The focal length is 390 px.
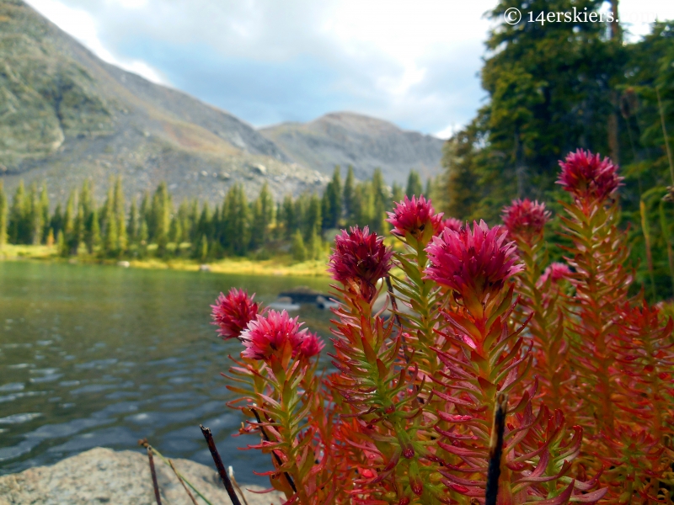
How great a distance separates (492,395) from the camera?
849mm

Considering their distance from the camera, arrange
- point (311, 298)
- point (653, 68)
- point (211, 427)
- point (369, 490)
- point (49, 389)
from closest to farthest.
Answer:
1. point (369, 490)
2. point (211, 427)
3. point (49, 389)
4. point (653, 68)
5. point (311, 298)

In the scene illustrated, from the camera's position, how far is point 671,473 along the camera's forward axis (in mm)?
1396

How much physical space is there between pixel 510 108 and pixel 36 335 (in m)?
25.4

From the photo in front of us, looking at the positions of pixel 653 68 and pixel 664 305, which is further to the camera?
pixel 653 68

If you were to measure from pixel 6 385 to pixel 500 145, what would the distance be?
2361cm

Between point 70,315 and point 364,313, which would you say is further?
point 70,315

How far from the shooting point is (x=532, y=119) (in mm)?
21188

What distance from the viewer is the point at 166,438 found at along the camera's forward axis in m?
8.10

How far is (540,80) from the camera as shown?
69.5ft

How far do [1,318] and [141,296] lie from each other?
13.1 metres

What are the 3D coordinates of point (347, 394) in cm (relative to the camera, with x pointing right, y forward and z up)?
(3, 107, -39)

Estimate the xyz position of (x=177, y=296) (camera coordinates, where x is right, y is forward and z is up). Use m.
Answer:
(-14.30, 35.09, -3.96)

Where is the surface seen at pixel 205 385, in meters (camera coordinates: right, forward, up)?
(-4.02, 12.02, -4.07)

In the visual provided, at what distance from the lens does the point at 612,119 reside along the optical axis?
843 inches

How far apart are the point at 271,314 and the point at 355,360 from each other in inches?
14.4

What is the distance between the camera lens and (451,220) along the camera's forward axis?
1.87 metres

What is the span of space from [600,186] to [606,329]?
0.68 m

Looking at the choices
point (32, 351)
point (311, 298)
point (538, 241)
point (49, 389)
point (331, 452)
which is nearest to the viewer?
point (331, 452)

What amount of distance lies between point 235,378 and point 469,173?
36.4 meters

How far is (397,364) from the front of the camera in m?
1.18

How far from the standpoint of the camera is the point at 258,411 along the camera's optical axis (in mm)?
1464
